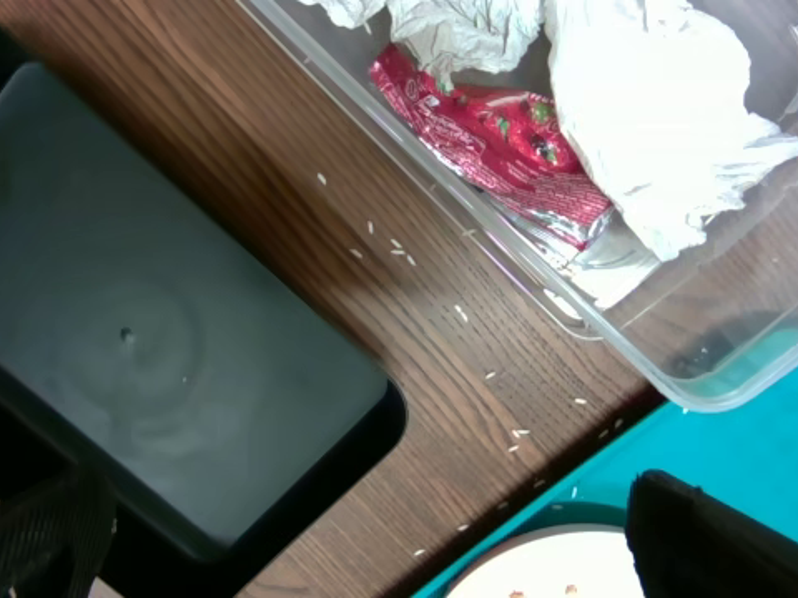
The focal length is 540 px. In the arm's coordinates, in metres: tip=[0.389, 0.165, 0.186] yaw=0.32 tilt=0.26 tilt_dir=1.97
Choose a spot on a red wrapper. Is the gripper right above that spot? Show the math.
Red wrapper: pixel (487, 127)
Where the gripper would land: (377, 294)
Error right in the picture ≈ 0.047 m
Error up in the picture ≈ 0.080 m
Picture right, in the arm's axes = (cos(yaw), sin(yaw)) = (cos(0.32), sin(0.32)) = (0.949, 0.315)
Picture up, in the arm's axes = (-sin(yaw), cos(yaw)) = (-0.315, 0.949)
Move = error right · picture right + error up · picture up = 0.047 · (0.949, 0.315) + 0.080 · (-0.315, 0.949) = (0.019, 0.091) m
Target = tip + move = (0.389, 0.165) + (0.019, 0.091) = (0.408, 0.256) m
Length of the move = √(0.019² + 0.091²) = 0.093 m
Lined up (within 0.02 m)? 0.093 ≥ 0.02, so no
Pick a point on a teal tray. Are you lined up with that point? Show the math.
Teal tray: pixel (793, 457)
Where the gripper would land: (377, 294)
Error right in the picture ≈ 0.227 m
Error up in the picture ≈ -0.085 m
Picture right, in the arm's axes = (cos(yaw), sin(yaw)) = (cos(0.32), sin(0.32)) = (0.949, 0.315)
Picture up, in the arm's axes = (-sin(yaw), cos(yaw)) = (-0.315, 0.949)
Move = error right · picture right + error up · picture up = 0.227 · (0.949, 0.315) + (-0.085) · (-0.315, 0.949) = (0.242, -0.009) m
Target = tip + move = (0.389, 0.165) + (0.242, -0.009) = (0.631, 0.156) m
Length of the move = √(0.242² + (-0.009)²) = 0.242 m
Lined up (within 0.02 m)? 0.242 ≥ 0.02, so no
